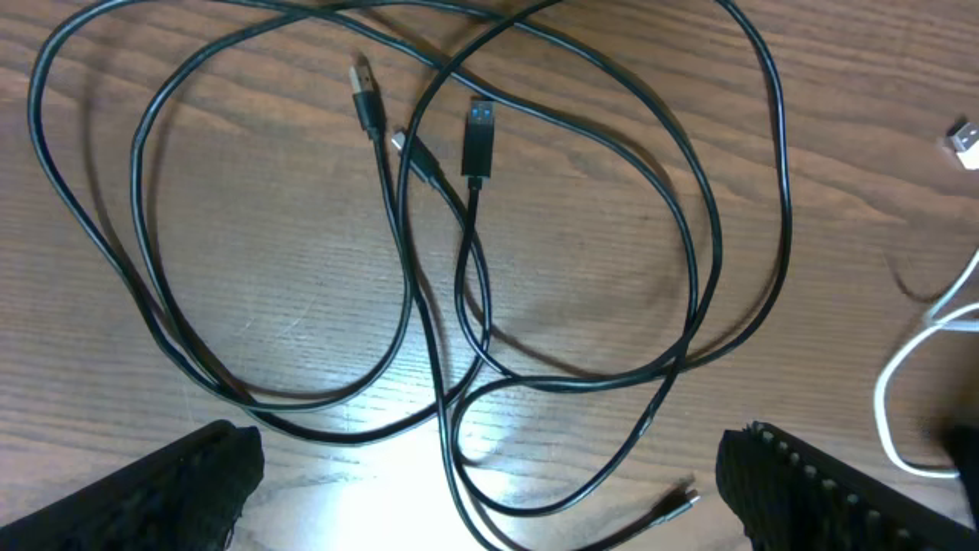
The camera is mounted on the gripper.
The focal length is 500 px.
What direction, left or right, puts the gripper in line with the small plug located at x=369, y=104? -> left
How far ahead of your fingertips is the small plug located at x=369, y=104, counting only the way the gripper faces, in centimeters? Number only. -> 18.7
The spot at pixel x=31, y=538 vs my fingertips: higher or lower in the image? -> lower
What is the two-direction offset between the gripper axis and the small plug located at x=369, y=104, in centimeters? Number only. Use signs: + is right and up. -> [-6.1, 4.0]
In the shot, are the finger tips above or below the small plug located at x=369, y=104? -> below
